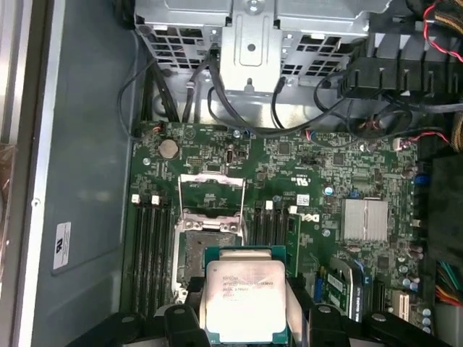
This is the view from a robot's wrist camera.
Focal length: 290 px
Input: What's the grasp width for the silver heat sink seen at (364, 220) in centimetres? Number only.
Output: 4.7
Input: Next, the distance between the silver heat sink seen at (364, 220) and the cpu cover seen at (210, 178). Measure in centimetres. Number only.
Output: 16.4
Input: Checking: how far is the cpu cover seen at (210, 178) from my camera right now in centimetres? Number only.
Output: 30.4
